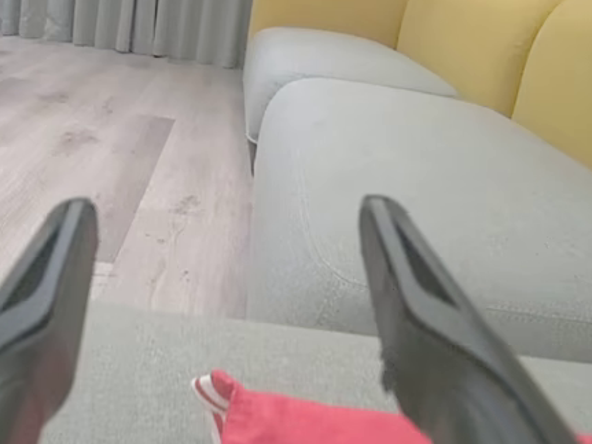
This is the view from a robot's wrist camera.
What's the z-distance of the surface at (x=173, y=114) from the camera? 96.0 in
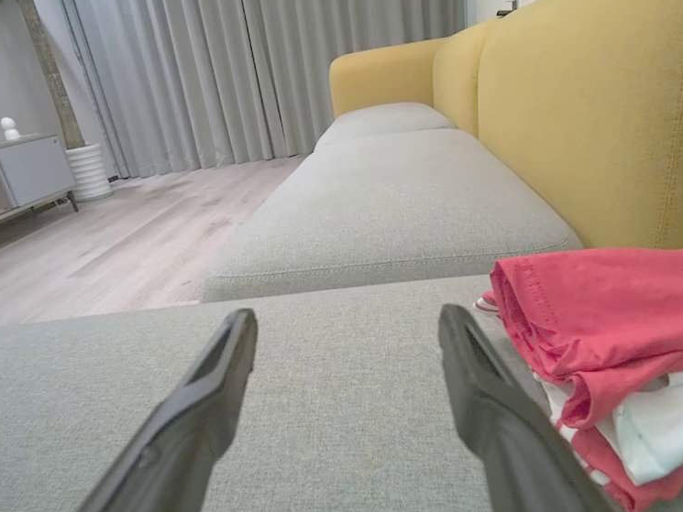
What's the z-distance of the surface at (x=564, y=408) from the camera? 8.2 in
